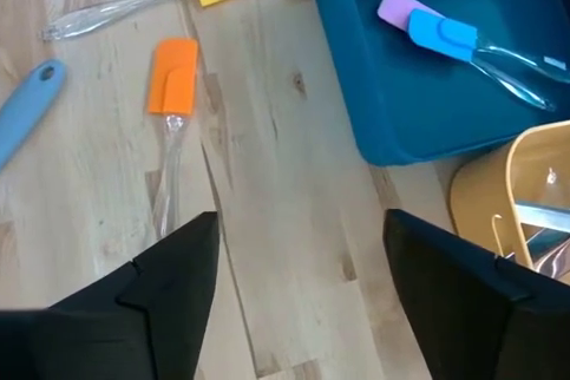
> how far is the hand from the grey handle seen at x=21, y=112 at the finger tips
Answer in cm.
about 23.4 cm
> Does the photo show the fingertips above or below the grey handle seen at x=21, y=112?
below
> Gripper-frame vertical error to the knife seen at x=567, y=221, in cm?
8.0 cm down
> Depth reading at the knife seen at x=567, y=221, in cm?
about 27.6 cm
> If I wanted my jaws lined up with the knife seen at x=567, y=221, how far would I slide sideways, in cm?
20.2 cm to the right
